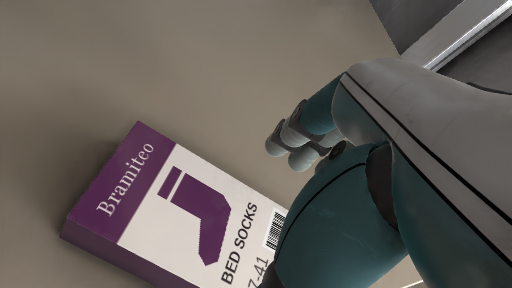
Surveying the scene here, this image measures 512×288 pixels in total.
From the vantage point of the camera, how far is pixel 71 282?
7.51 inches

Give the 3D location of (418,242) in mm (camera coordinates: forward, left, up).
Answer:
(71, -30, -18)

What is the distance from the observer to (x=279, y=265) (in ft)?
0.34

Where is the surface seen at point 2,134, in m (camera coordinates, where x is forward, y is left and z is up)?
(0.210, 0.140, 0.005)

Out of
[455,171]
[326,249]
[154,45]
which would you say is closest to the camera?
[455,171]

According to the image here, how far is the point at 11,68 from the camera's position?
23.1 cm

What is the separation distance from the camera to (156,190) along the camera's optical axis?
206 millimetres

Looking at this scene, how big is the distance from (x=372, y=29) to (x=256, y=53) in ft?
0.76

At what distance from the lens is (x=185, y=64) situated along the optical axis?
0.31 metres

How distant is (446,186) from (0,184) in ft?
0.69

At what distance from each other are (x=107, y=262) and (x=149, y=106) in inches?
4.38

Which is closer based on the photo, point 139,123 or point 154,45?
point 139,123

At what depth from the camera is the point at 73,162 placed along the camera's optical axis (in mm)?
222

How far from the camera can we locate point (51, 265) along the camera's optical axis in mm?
190

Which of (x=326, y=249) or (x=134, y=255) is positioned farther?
(x=134, y=255)

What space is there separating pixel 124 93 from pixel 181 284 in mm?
138

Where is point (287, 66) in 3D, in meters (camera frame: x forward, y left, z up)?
(0.375, -0.031, 0.077)

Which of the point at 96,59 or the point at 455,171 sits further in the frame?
the point at 96,59

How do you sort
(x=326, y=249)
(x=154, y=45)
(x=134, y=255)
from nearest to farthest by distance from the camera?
(x=326, y=249) < (x=134, y=255) < (x=154, y=45)

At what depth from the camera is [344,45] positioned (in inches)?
17.89

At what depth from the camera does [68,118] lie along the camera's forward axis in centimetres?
23.4

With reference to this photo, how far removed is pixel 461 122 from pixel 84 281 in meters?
0.19
